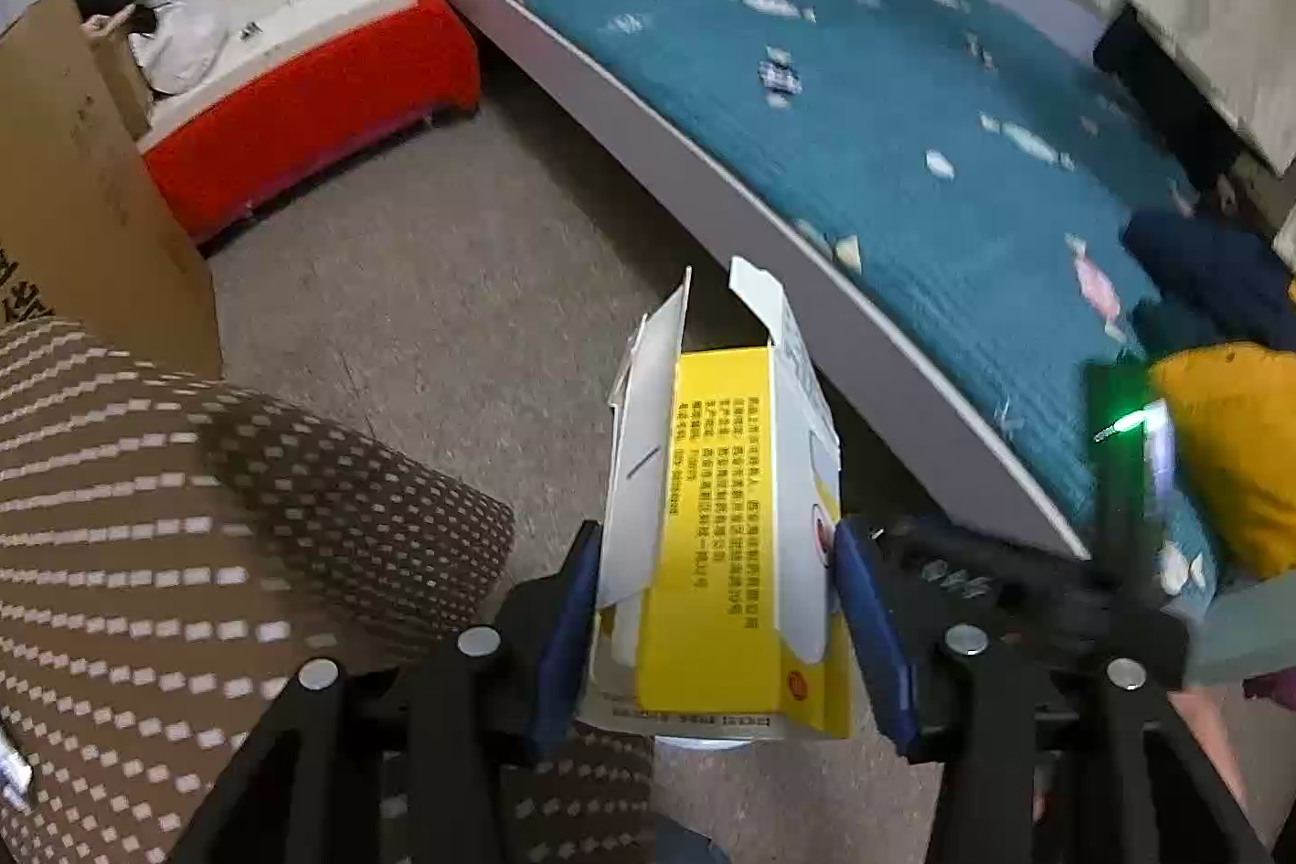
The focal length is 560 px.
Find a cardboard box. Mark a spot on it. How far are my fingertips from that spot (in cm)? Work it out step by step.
Where the fingertips would meet: at (716, 536), depth ≈ 13.1 cm
Cardboard box: at (721, 632), depth ≈ 8.6 cm
Forward = object depth - fingertip depth = 8.6 - 13.1 = -4.5 cm
Right of the fingertips ≈ 0.1 cm
Down from the fingertips ≈ 0.5 cm
Straight-line distance = √(forward² + right² + down²) = √((-4.5)² + 0.1² + 0.5²) = 4.5 cm
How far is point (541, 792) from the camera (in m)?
0.103
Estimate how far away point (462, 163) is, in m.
1.103
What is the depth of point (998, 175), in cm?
65.4
